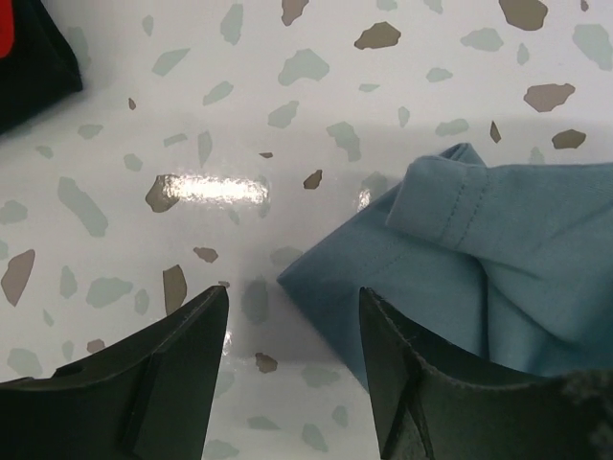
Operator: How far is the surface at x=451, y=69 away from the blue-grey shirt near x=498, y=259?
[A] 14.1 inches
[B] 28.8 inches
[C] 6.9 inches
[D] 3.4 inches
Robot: D
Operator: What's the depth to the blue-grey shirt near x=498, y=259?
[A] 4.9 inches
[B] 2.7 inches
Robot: A
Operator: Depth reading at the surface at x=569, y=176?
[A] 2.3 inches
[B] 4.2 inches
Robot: B
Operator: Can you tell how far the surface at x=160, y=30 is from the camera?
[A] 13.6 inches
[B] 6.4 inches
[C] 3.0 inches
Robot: B
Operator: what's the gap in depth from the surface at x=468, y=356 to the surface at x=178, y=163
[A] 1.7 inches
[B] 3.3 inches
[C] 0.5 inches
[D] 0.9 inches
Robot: B
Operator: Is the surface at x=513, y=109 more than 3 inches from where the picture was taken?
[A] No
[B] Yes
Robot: B
